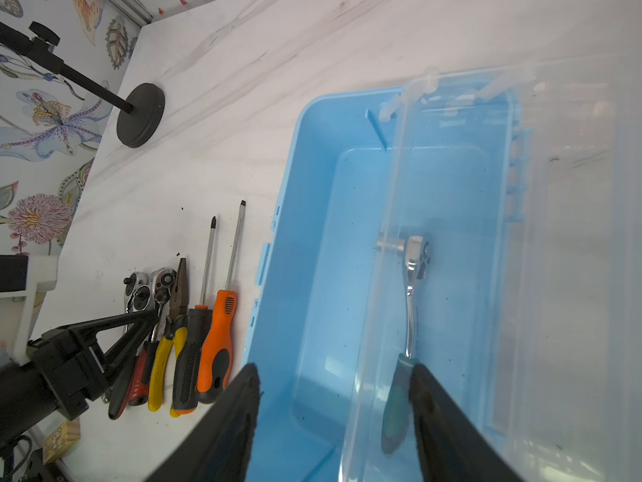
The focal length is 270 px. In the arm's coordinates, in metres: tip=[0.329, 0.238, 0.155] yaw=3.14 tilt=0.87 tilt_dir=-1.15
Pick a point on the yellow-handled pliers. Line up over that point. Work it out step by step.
Yellow-handled pliers: pixel (174, 333)
Spot straight below the gripper: (403, 347)
Offset right in the picture ≈ -0.263 m
Offset up in the picture ≈ 0.006 m
Picture right, in the arm's axes = (cos(yaw), sin(yaw)) = (cos(3.14), sin(3.14)) = (-1.000, 0.002)
Picture up, in the arm's axes = (-sin(yaw), cos(yaw)) = (-0.002, -1.000)
Move = offset right × picture right + offset up × picture up = -0.263 × (-1.000, 0.002) + 0.006 × (-0.002, -1.000) = (0.263, -0.007) m
Target = tip + move = (0.329, 0.238) + (0.263, -0.007) = (0.592, 0.231) m
Distance to move = √(0.263² + (-0.007)²) = 0.263 m
Lined up before the move (within 0.02 m)? 0.263 ≥ 0.02, so no
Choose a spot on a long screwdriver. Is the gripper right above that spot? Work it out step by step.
Long screwdriver: pixel (198, 315)
Spot straight below the gripper: (403, 347)
Offset right in the picture ≈ -0.218 m
Offset up in the picture ≈ 0.025 m
Picture right, in the arm's axes = (cos(yaw), sin(yaw)) = (cos(3.14), sin(3.14)) = (-1.000, 0.002)
Picture up, in the arm's axes = (-sin(yaw), cos(yaw)) = (-0.002, -1.000)
Move = offset right × picture right + offset up × picture up = -0.218 × (-1.000, 0.002) + 0.025 × (-0.002, -1.000) = (0.218, -0.025) m
Target = tip + move = (0.329, 0.238) + (0.218, -0.025) = (0.547, 0.213) m
Distance to move = √(0.218² + (-0.025)²) = 0.219 m
Lined up (within 0.02 m)? 0.219 ≥ 0.02, so no
